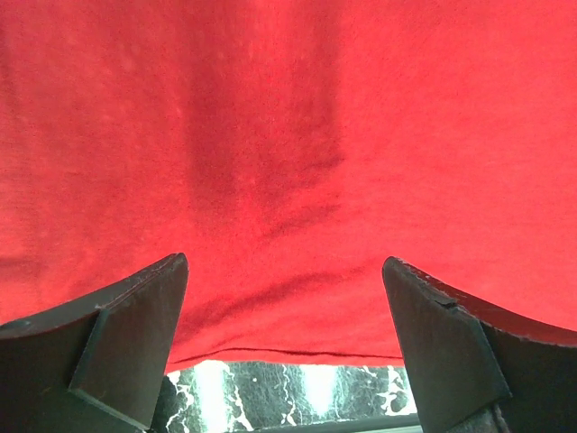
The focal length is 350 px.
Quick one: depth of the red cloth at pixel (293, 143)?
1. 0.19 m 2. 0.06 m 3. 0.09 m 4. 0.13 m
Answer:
1
